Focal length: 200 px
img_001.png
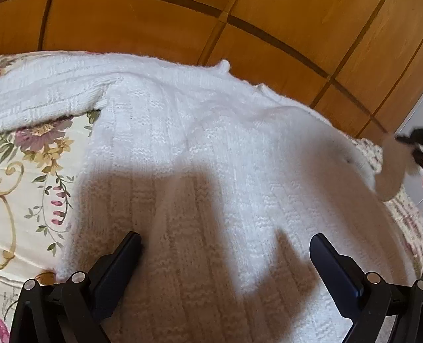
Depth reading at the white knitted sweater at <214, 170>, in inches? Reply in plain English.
The depth is 5.8in.
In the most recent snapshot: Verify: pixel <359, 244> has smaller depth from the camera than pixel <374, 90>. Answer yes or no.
yes
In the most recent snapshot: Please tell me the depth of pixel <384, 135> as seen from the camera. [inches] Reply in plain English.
Around 31.2in.
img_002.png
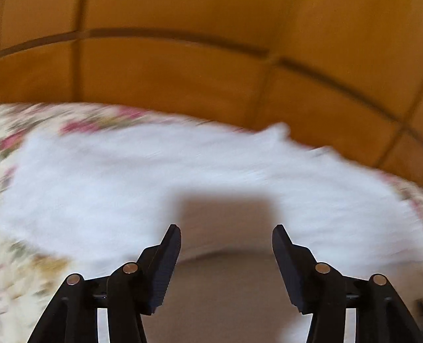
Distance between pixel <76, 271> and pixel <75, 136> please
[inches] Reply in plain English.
6.2in or so.
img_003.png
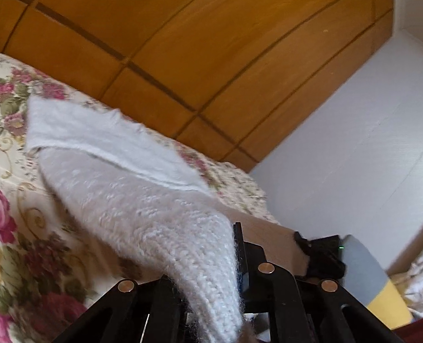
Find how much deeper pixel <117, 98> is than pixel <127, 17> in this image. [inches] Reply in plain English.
Around 7.4in, I think.
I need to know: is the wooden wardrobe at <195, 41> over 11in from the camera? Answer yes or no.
yes
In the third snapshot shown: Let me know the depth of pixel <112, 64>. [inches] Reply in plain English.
It's roughly 19.6in from the lens.
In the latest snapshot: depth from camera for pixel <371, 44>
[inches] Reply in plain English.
37.8in or so.
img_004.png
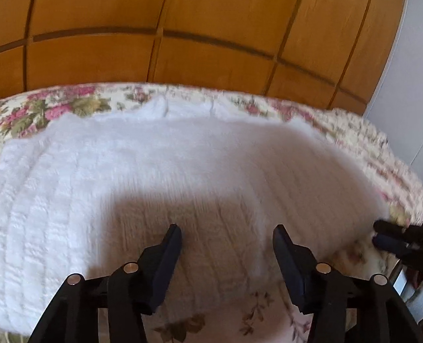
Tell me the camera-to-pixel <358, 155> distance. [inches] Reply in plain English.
Somewhere near 17.8in.
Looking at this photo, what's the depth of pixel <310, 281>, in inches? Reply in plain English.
It's roughly 2.6in from the lens.
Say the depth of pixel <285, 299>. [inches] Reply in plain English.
About 4.7in from the camera.
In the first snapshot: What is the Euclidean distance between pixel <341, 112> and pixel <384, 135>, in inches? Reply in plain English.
Somewhere around 18.9in.
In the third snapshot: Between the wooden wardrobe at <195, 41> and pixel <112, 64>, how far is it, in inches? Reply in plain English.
Approximately 10.8in.
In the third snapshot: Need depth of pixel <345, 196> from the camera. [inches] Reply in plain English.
Roughly 42.7in from the viewpoint.
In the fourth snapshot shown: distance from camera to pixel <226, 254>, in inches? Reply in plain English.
It's roughly 4.8in from the lens.
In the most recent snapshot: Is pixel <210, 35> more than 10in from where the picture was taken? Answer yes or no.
yes
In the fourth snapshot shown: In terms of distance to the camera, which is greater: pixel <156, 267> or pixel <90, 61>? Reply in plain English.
Pixel <90, 61> is further away.
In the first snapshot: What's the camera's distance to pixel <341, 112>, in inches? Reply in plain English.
I'd say 24.6in.
